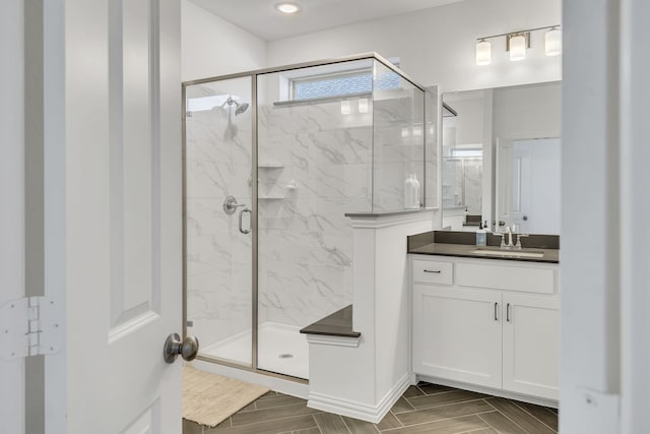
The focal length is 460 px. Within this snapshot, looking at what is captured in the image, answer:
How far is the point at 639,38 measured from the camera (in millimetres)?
339

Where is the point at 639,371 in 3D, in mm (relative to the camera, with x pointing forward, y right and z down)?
(345, 235, 115)

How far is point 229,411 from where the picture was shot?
2717mm

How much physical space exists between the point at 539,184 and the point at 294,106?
1994 millimetres

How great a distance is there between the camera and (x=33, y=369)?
0.77m

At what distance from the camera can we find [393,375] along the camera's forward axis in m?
2.83

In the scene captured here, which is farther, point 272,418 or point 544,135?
point 544,135

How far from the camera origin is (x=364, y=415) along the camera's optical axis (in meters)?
2.59

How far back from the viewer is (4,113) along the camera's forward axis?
719 millimetres

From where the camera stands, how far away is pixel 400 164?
10.7 ft

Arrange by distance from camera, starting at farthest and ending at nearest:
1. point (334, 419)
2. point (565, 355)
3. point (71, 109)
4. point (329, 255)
point (329, 255), point (334, 419), point (71, 109), point (565, 355)

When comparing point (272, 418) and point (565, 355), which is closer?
point (565, 355)

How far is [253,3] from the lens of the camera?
354cm

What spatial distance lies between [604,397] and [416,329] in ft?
9.10

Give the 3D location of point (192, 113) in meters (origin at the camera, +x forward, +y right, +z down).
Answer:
(3.49, -1.00, -0.78)

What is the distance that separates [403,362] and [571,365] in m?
2.74

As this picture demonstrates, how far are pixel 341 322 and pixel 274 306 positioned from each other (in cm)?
127

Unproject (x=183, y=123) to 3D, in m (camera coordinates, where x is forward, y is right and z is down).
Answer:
(3.43, -1.05, -0.69)

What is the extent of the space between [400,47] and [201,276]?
244 centimetres

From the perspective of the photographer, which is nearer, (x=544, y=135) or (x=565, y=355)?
(x=565, y=355)

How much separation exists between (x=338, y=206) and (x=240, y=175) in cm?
84

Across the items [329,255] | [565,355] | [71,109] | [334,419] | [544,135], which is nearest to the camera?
[565,355]

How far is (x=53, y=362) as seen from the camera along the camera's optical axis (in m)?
0.74
